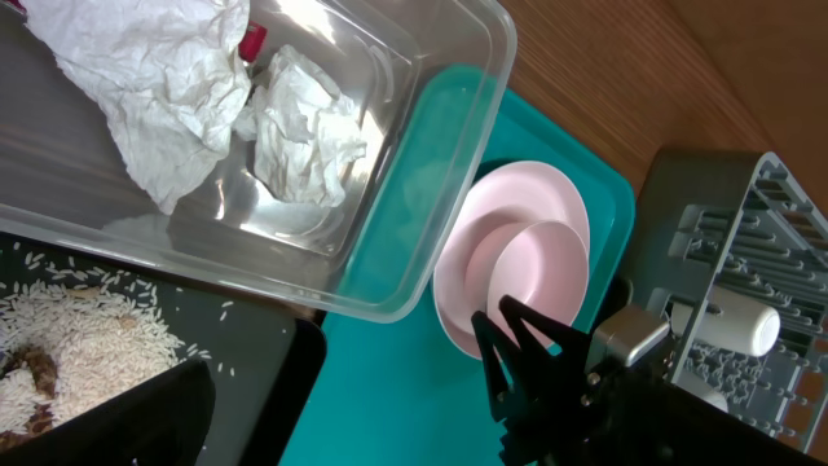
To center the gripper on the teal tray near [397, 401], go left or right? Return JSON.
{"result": "left"}
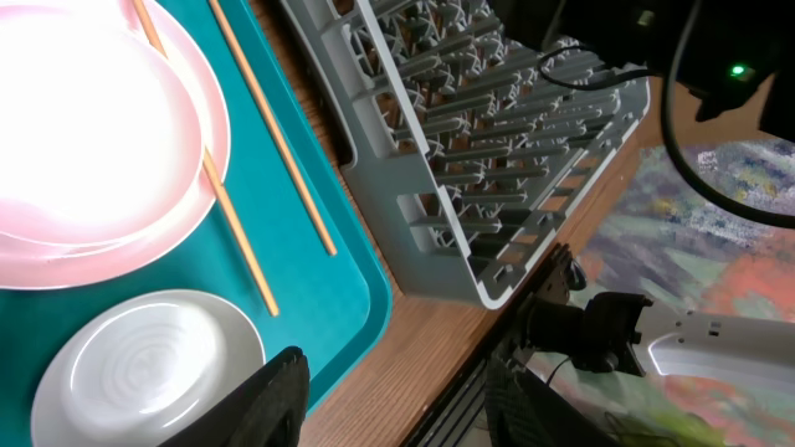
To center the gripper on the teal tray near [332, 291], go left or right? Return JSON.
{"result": "left"}
